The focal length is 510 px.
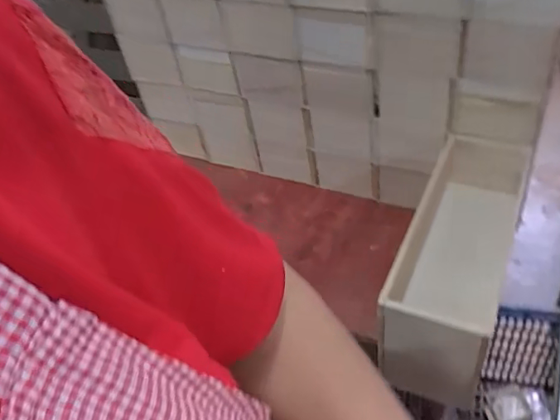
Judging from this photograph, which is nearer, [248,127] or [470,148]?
[470,148]

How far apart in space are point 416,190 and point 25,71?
0.762m

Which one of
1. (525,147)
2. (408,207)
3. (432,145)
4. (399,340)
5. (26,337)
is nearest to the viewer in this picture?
(26,337)

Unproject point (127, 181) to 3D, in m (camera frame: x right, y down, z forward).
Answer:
(-0.066, -0.013, 0.231)

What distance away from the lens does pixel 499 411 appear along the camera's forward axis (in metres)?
1.090

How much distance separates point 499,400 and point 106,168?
44.13 inches

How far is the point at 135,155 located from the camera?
0.777ft

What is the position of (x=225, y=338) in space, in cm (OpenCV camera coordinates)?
(-2.9, 7.0, 28.1)

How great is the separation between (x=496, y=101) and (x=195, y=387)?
0.646m

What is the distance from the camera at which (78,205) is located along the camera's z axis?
0.209 metres

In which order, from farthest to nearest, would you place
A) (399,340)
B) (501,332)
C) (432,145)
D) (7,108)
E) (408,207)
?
(501,332) → (408,207) → (432,145) → (399,340) → (7,108)

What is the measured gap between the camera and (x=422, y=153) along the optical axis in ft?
2.709

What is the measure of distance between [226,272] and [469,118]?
58.5 cm

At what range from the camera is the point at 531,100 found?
26.82 inches

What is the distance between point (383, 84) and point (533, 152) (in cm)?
24.8

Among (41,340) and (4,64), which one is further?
(4,64)

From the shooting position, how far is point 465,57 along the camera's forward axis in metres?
0.679

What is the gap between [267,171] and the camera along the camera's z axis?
41.70 inches

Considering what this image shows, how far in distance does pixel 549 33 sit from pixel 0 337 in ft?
2.163

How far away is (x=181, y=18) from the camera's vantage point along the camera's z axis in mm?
881

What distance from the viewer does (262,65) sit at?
864 mm

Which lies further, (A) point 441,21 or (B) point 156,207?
(A) point 441,21

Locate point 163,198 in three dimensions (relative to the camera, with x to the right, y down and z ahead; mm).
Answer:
(-54, -5, 246)
